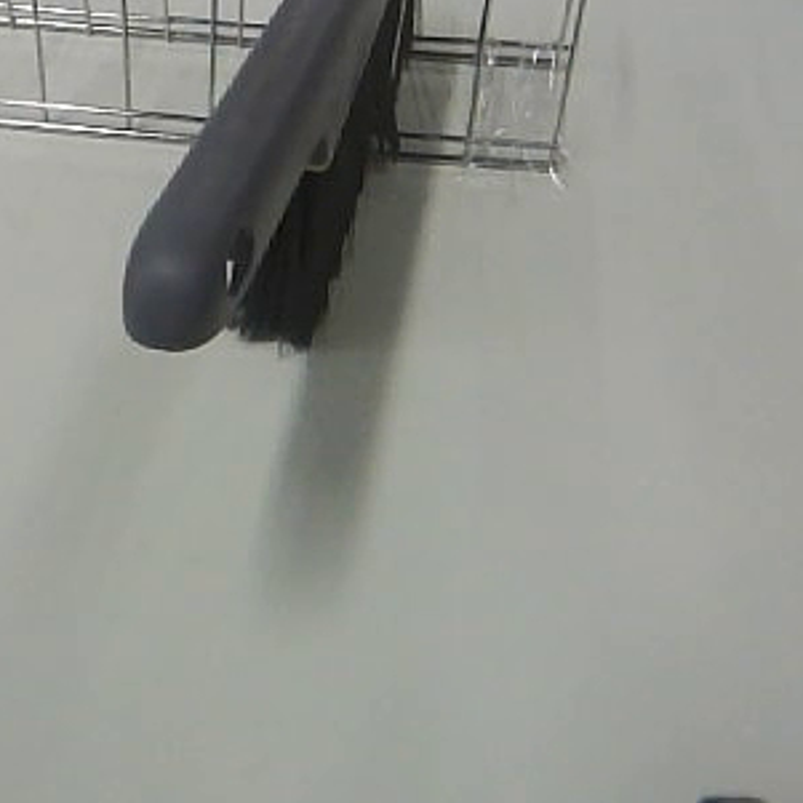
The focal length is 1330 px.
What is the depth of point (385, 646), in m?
0.410
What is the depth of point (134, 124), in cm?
58.4
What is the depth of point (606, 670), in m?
0.405
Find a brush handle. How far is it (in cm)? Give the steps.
Pixel: (212, 220)
Edges: (214, 111), (305, 168)
Size in pixels = √((305 - 214)² + (168 - 111)²) = 107 px
True size ≈ 2.9 cm
Distance from the camera = focal length × true size / size in pixels = 1330 × 2.9 / 107 = 36.0 cm
